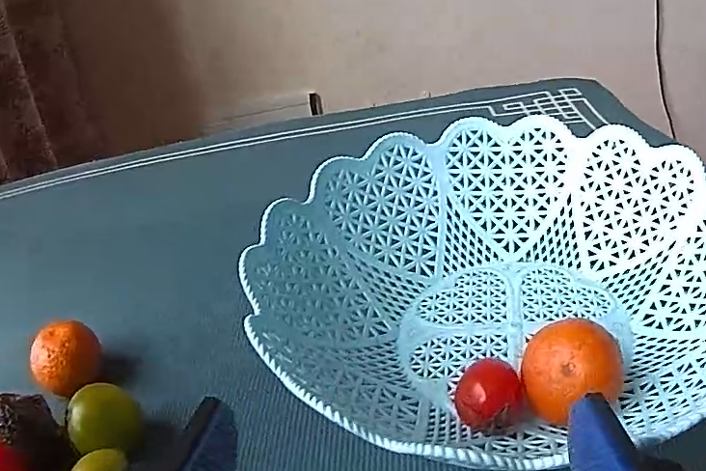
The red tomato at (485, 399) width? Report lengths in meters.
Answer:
0.024 m
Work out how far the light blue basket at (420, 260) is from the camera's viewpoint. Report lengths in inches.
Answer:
11.9 in
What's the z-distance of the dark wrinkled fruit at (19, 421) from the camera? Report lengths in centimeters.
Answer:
20.7 cm
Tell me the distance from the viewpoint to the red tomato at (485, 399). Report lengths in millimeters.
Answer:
203 mm
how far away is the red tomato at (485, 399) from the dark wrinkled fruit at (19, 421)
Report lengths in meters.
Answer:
0.193 m
